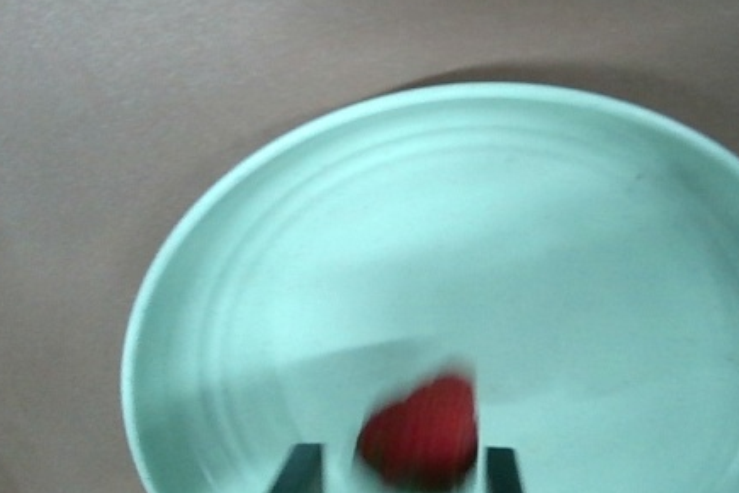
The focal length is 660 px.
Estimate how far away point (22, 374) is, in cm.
21.0
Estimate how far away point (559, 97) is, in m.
0.14
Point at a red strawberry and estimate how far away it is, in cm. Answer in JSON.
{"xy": [417, 439], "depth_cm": 16.4}
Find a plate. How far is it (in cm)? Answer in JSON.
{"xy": [639, 303], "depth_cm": 18.8}
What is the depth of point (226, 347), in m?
0.19
